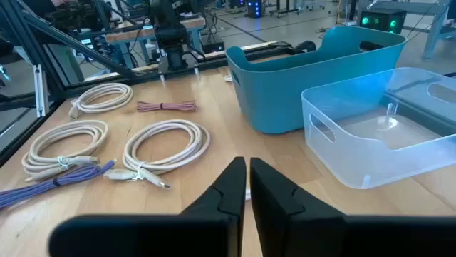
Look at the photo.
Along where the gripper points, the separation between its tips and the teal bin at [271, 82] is 245 mm.
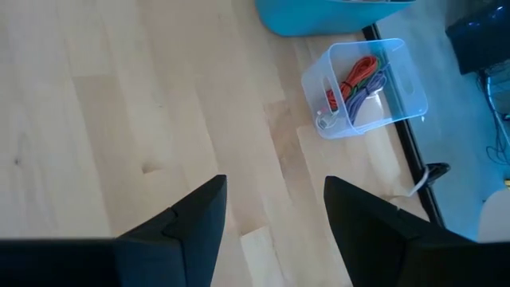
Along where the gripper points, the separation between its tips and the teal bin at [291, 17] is 325 mm.
